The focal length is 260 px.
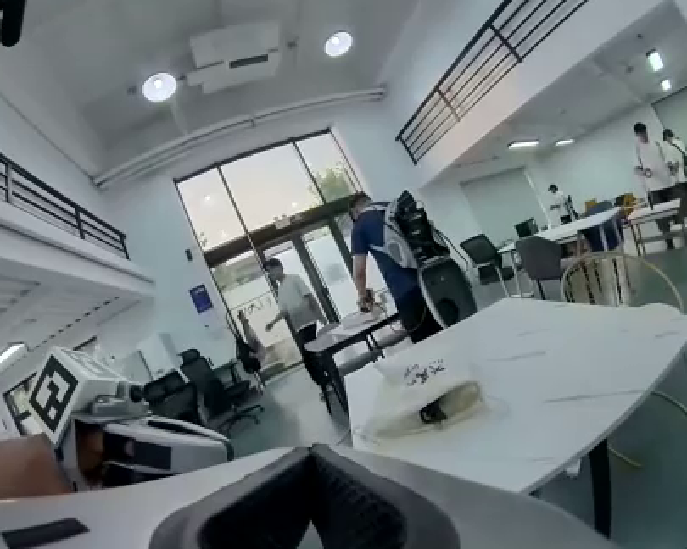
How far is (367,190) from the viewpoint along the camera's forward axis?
5333 millimetres

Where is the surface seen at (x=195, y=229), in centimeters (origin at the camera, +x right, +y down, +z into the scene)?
(-278.1, -93.6, 446.6)

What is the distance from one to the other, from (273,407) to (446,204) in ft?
17.82

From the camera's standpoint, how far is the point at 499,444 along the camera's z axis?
12.16 inches

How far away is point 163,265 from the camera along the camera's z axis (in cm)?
396.5

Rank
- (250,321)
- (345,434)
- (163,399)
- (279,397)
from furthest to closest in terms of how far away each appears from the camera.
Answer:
(250,321)
(279,397)
(345,434)
(163,399)

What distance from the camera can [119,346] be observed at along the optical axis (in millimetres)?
3375

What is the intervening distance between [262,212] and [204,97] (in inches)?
98.45

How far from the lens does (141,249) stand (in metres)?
3.88

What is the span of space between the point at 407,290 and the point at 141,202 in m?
5.12

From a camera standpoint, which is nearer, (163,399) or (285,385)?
(163,399)

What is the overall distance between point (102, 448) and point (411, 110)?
6.34 meters

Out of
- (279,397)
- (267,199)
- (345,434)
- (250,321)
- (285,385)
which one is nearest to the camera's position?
(345,434)

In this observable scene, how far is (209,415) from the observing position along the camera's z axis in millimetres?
2844

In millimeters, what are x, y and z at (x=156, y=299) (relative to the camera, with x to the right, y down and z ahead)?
(-3246, 338, 3798)

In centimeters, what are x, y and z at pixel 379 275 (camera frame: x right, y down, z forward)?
(73.6, 0.9, 533.0)

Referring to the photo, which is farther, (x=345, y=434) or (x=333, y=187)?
(x=333, y=187)

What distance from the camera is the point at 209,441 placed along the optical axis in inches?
6.21

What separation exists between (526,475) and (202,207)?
5510 millimetres

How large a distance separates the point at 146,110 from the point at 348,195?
4.29m

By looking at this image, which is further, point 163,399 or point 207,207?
point 207,207

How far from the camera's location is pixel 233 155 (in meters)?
4.96

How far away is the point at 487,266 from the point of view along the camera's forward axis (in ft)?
9.84
